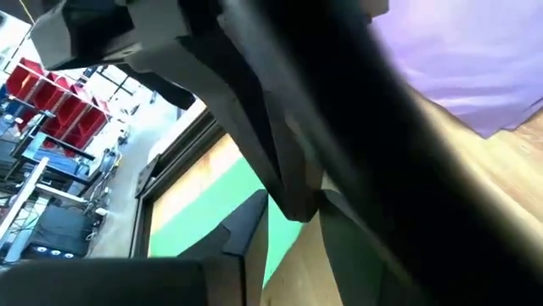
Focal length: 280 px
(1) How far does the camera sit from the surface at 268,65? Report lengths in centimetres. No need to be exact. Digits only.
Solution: 7
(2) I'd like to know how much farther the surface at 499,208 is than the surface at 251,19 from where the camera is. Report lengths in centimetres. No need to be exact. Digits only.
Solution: 8
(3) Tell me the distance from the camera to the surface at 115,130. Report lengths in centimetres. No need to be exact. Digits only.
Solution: 440
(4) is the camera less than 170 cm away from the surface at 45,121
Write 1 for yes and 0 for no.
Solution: 0
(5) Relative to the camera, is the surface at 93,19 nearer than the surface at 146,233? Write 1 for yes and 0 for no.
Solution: 1
